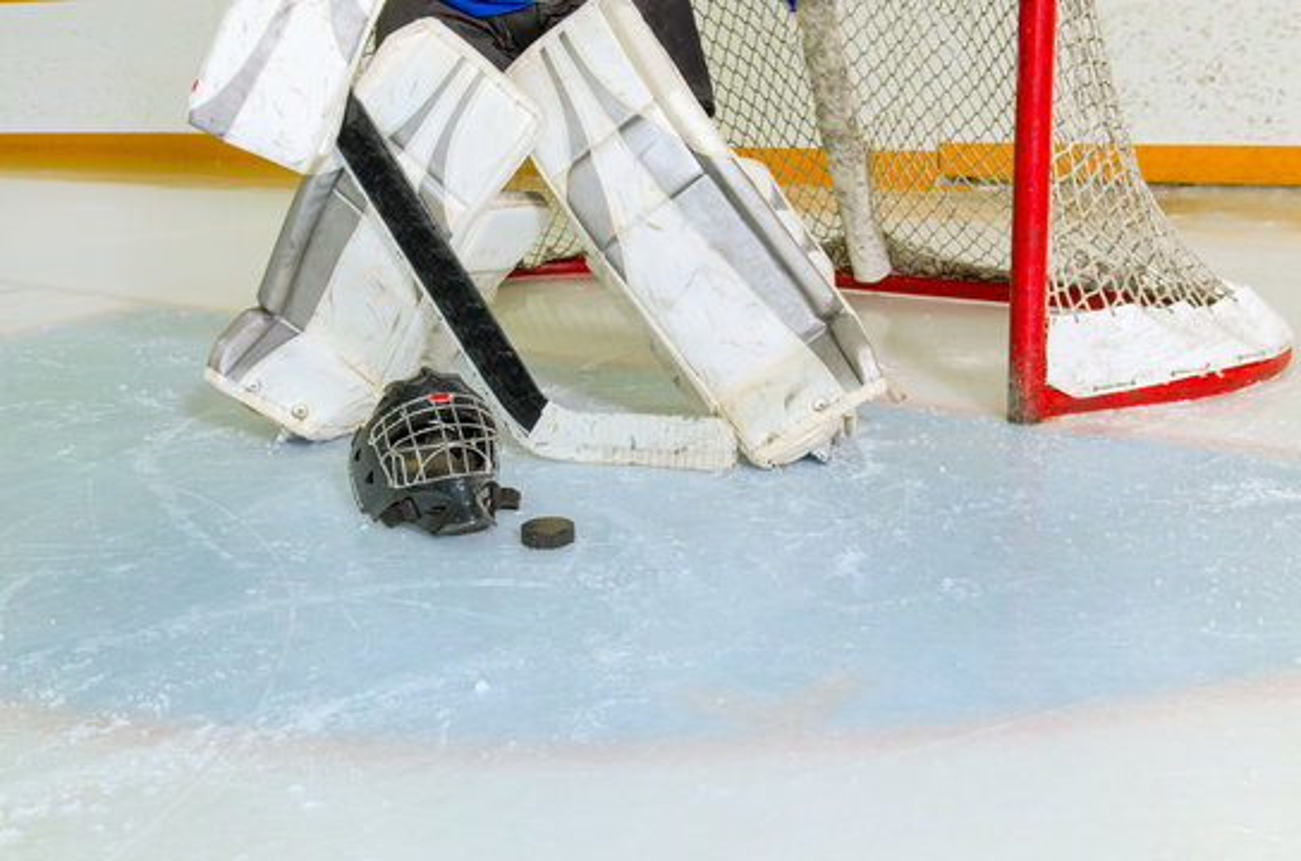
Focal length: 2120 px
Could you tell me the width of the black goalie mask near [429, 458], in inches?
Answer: around 8.5 in
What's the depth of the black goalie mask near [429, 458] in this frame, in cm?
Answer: around 306.2 cm
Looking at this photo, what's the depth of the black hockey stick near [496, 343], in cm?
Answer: around 334.4 cm
